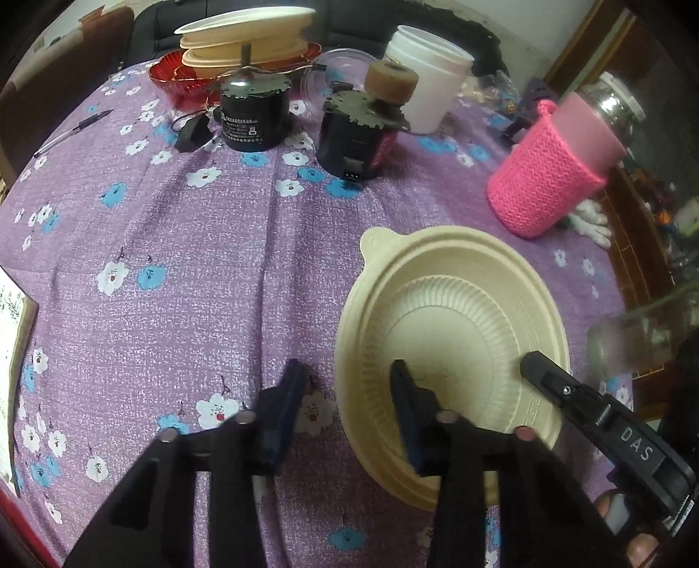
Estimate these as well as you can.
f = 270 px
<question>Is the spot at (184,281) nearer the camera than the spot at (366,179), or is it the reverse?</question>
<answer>the spot at (184,281)</answer>
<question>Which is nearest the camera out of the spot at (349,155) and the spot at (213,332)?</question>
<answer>the spot at (213,332)</answer>
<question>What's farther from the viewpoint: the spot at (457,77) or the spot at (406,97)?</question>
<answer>the spot at (457,77)</answer>
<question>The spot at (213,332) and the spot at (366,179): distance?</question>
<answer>~15.1 centimetres</answer>
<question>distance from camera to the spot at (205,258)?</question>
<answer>~13.9 centimetres</answer>
